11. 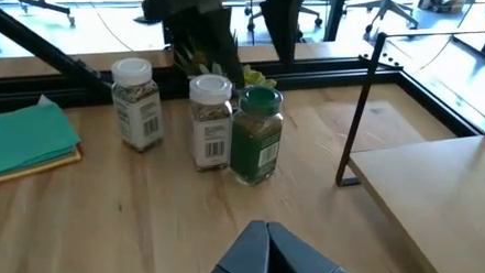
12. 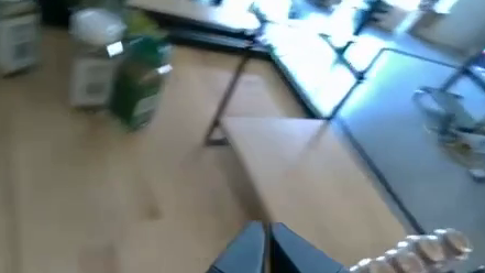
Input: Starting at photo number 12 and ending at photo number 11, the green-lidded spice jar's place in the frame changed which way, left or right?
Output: right
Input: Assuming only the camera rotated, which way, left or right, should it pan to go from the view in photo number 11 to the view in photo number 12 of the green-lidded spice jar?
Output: right
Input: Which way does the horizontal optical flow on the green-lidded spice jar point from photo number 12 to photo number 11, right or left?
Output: right
